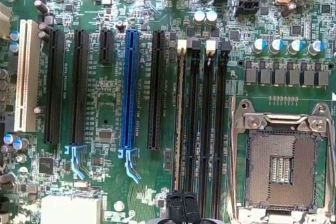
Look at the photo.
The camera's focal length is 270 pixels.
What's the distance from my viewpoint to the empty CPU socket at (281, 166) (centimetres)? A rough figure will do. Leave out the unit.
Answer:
20
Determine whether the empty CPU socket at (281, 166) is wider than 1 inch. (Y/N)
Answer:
Y
